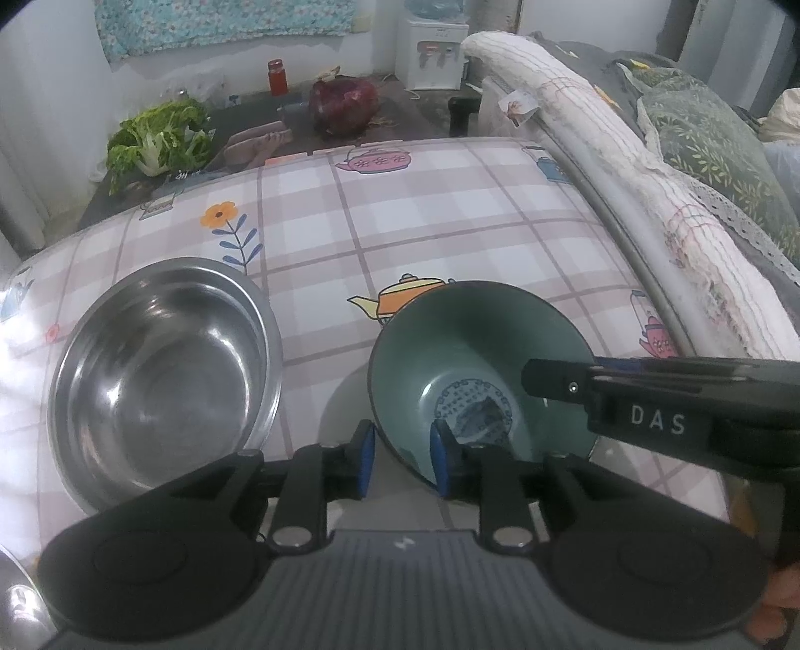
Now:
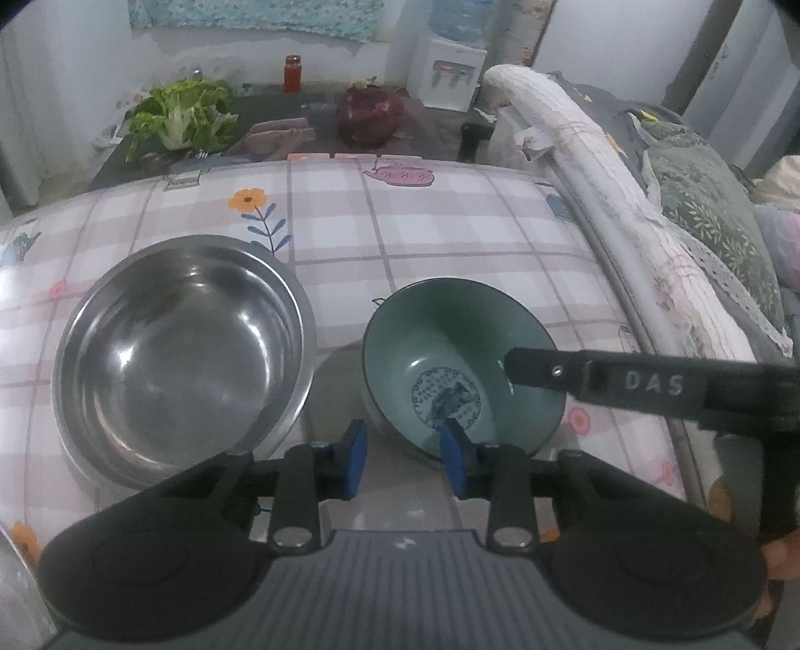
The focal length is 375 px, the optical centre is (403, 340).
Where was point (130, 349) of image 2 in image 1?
[119, 382]
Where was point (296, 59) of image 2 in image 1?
[278, 63]
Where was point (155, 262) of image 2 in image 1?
[125, 296]
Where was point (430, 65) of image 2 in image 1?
[415, 48]
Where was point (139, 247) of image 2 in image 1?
[120, 279]
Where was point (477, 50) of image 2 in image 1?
[459, 25]
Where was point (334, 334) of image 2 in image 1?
[313, 340]
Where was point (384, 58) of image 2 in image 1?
[369, 48]
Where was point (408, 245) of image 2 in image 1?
[386, 235]
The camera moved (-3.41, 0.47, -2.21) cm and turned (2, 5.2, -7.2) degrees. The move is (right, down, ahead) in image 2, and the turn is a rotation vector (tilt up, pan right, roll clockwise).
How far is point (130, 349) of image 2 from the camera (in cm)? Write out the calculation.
Match in image 1: (119, 382)
Lens distortion: too large to triangulate
Depth ≈ 20.3 cm
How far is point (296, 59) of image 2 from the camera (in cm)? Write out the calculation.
Match in image 1: (278, 63)
Lens distortion: too large to triangulate
Depth ≈ 128.9 cm
